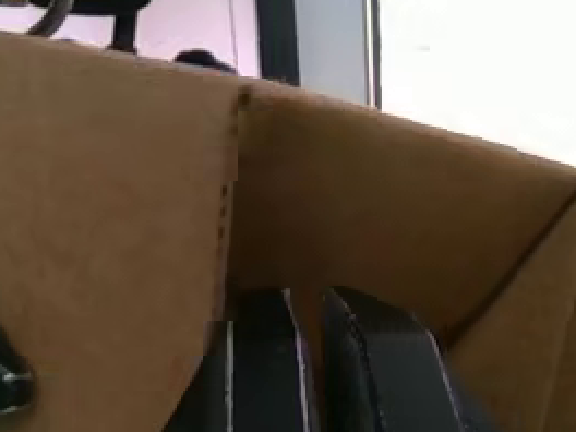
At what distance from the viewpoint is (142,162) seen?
0.099 m

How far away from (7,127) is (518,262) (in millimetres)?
82

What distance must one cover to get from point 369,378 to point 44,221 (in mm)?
71

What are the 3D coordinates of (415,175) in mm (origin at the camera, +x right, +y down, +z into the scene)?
(15, -5, 106)

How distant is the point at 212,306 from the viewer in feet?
0.299

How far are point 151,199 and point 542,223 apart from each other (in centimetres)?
5.5

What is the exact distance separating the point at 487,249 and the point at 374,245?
0.018 m

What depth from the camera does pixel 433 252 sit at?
11.3cm

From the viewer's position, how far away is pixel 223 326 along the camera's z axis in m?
0.080

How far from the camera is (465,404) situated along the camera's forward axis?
0.235ft

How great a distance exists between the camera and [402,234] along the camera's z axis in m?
0.109

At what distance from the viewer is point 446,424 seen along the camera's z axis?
6.9 centimetres

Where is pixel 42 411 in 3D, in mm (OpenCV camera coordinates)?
(-39, 31, 131)

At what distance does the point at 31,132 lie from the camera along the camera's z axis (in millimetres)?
128

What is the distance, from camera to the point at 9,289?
14.1cm

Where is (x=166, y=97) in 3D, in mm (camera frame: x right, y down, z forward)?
(-13, -13, 93)
